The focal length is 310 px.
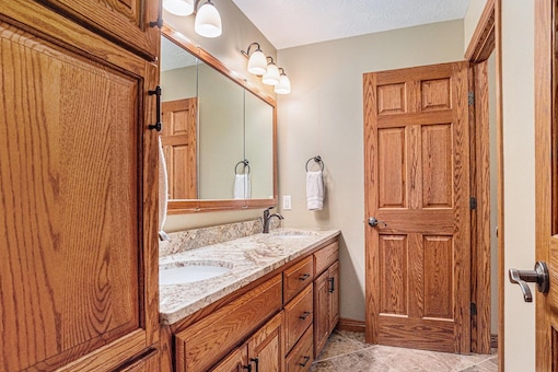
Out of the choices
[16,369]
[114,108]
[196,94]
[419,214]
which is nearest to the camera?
[16,369]

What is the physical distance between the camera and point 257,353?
4.01 feet

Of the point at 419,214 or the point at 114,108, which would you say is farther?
the point at 419,214

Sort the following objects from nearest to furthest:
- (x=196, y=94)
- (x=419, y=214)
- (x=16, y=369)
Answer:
(x=16, y=369), (x=196, y=94), (x=419, y=214)

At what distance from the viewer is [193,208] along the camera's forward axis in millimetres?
1768

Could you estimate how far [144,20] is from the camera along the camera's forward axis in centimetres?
82

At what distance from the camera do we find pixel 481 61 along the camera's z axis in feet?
7.04

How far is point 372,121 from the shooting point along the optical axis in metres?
2.39

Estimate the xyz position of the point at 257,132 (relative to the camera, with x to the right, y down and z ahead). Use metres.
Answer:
(-0.16, -0.43, 2.54)

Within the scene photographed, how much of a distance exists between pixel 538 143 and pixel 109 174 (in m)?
1.03

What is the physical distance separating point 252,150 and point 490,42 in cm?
174

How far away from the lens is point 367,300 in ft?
7.75

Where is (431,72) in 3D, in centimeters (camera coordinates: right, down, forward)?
(114, -84, 224)

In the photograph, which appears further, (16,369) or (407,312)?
(407,312)

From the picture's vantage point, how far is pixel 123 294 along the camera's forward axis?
0.72 meters

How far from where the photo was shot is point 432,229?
87.0 inches

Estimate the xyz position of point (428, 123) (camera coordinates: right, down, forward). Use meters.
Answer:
(1.12, -0.46, 2.24)

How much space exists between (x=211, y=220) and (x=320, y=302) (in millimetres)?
909

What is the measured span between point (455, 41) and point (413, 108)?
0.64m

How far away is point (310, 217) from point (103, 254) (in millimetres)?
2130

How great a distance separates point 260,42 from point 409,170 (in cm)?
160

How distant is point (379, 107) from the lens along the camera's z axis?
2.38 meters

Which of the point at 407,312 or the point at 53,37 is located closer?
the point at 53,37
